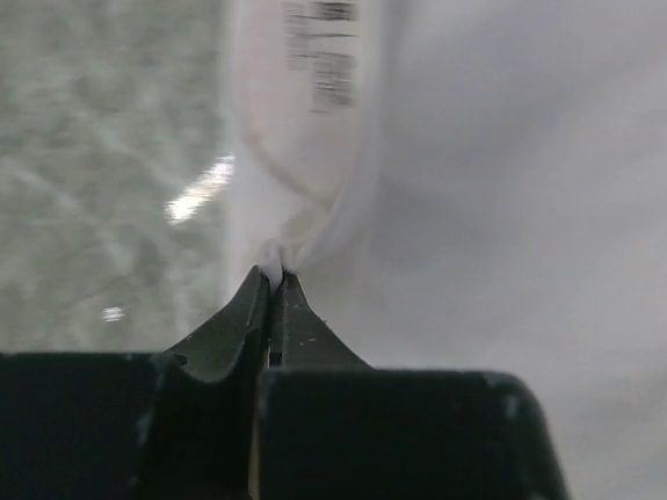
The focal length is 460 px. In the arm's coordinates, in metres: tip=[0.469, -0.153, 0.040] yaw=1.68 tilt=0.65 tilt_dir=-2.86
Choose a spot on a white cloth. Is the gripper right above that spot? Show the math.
White cloth: pixel (504, 247)
Spot straight below the gripper: (286, 259)
Error right in the picture ≈ 0.075 m
Error up in the picture ≈ 0.008 m
Picture right, in the arm's axes = (cos(yaw), sin(yaw)) = (cos(1.68), sin(1.68)) = (-0.109, 0.994)
Picture up, in the arm's axes = (-sin(yaw), cos(yaw)) = (-0.994, -0.109)
Move = error right × picture right + error up × picture up = 0.075 × (-0.109, 0.994) + 0.008 × (-0.994, -0.109) = (-0.016, 0.074) m
Goal = tip + move = (0.469, -0.153) + (-0.016, 0.074) = (0.453, -0.079) m
Length of the move = √((-0.016)² + 0.074²) = 0.076 m
Lined up (within 0.02 m)? 0.076 ≥ 0.02, so no
